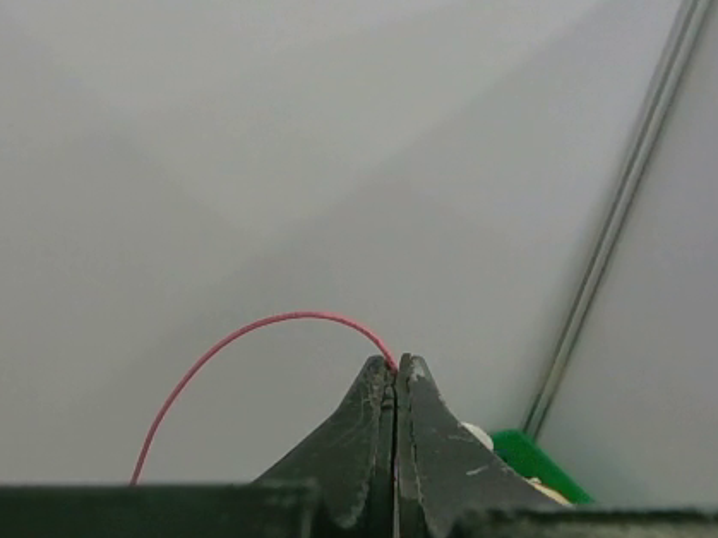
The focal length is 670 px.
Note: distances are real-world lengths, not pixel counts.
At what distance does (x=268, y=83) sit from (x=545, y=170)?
1.453ft

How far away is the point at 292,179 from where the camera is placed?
0.771 meters

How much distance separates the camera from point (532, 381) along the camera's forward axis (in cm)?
117.1

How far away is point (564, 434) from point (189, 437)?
25.98 inches

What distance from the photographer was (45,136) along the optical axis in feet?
2.076

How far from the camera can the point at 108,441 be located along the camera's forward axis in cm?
80.6

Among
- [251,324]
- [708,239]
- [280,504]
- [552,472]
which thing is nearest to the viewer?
[280,504]

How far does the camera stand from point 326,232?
32.41 inches

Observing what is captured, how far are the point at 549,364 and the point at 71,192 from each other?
2.729 ft

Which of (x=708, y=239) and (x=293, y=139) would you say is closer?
(x=293, y=139)

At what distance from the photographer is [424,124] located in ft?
2.701

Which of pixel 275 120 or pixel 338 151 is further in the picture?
pixel 338 151

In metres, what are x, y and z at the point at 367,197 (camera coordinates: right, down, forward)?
(0.011, -0.087, 0.830)

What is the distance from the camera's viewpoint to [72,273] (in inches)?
27.52

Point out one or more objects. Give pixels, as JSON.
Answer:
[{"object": "thin red wire cable", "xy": [249, 328]}]

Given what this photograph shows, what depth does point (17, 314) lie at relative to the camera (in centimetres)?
69.1

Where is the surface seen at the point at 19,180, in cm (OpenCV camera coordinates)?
(-31.6, -8.2, 63.9)

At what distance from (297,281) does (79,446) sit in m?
0.319
